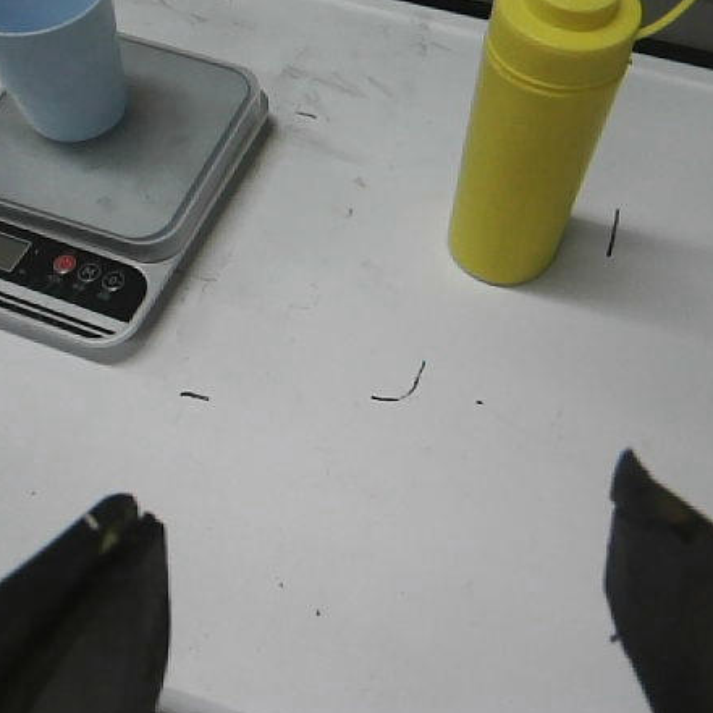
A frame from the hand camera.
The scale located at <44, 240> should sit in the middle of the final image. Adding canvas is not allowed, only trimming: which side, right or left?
right

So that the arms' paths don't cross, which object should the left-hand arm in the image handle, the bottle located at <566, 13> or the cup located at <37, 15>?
the cup

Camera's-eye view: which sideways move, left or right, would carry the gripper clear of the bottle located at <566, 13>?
left

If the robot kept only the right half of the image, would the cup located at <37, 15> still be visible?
no

